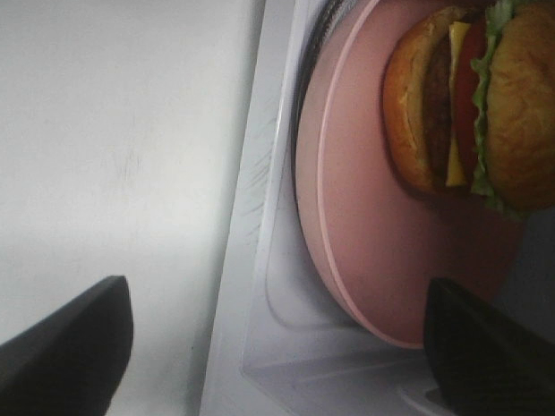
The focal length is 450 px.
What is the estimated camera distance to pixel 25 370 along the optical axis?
7.4cm

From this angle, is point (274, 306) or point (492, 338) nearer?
point (492, 338)

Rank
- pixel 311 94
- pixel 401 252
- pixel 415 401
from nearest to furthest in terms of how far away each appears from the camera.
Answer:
pixel 311 94 < pixel 415 401 < pixel 401 252

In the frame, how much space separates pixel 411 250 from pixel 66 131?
0.201 m

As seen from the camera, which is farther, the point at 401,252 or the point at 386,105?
the point at 401,252

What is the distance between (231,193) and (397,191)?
9.9 cm

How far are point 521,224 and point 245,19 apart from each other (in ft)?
0.740

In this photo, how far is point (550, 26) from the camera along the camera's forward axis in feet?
0.621

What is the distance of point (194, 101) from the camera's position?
0.793 ft

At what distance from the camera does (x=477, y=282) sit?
0.952 ft

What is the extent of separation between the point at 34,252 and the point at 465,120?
0.206m

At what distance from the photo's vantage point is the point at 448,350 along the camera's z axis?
10.9cm

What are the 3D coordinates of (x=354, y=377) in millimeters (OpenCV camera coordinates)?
(39, 87, 234)

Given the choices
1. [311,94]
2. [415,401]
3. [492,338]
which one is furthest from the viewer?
[415,401]

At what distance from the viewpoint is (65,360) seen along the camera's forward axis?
0.086 metres

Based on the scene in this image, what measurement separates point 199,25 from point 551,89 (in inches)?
6.76

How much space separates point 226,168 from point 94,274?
9.0cm

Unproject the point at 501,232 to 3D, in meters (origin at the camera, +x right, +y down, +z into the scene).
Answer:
(0.150, 0.016, 0.302)

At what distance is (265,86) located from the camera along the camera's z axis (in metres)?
0.229

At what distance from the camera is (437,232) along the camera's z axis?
0.944ft

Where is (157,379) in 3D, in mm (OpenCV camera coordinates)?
(-65, 93, 247)

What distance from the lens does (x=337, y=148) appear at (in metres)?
0.235

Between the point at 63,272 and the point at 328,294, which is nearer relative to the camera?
the point at 63,272
